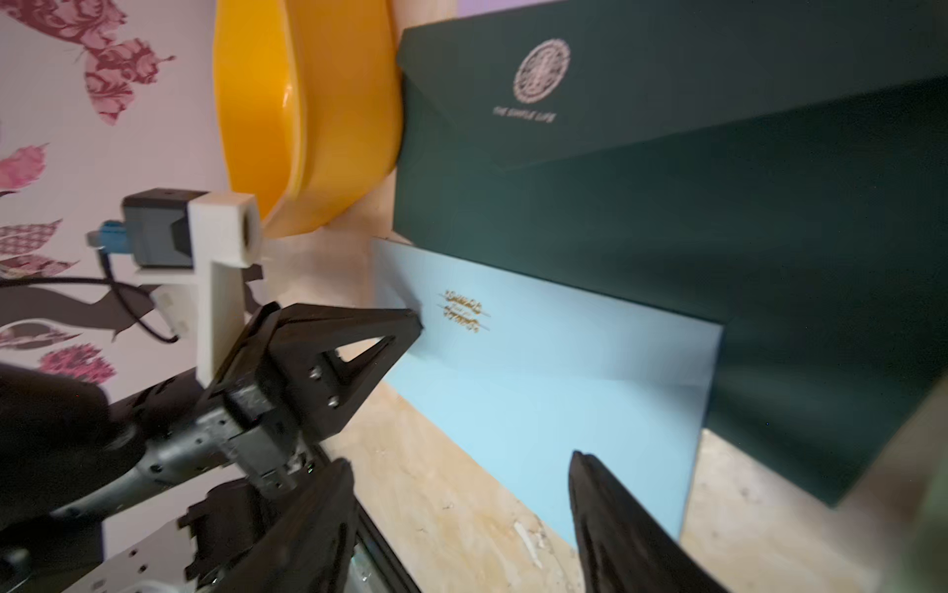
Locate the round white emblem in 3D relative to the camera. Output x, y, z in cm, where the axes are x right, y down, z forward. (2.9, -7.4, 12.3)
